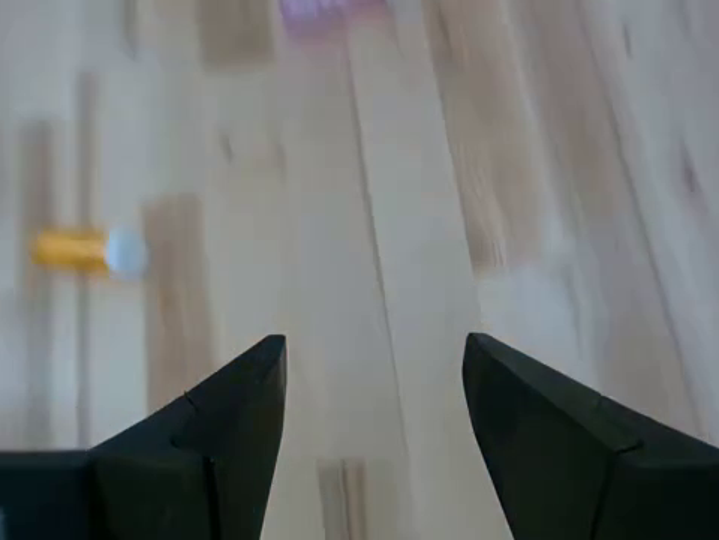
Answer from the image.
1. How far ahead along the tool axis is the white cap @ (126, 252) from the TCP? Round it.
15cm.
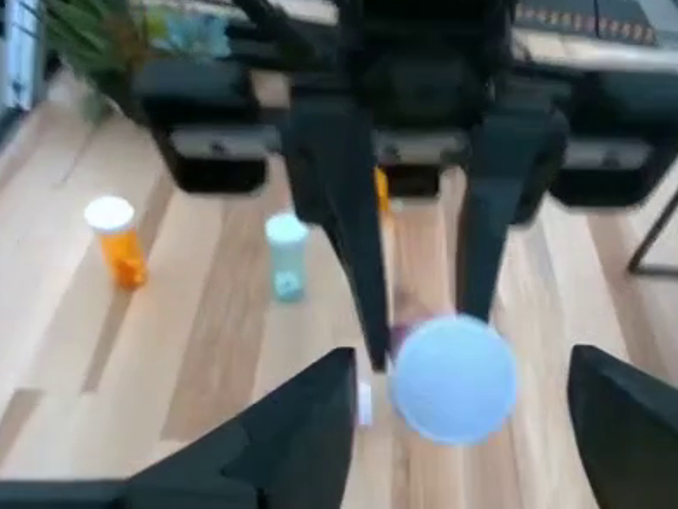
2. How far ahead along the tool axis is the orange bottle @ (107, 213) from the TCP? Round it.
24cm.
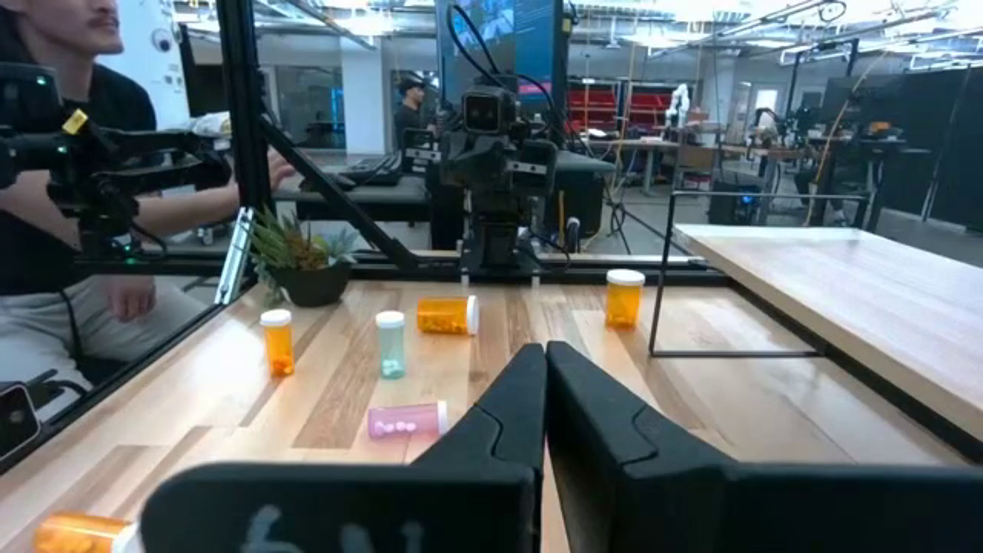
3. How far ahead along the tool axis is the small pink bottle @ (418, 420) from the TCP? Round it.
26cm.
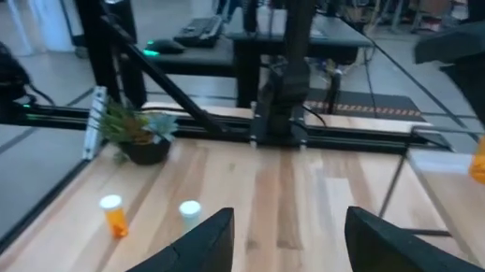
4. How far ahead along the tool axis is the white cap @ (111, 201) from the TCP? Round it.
27cm.
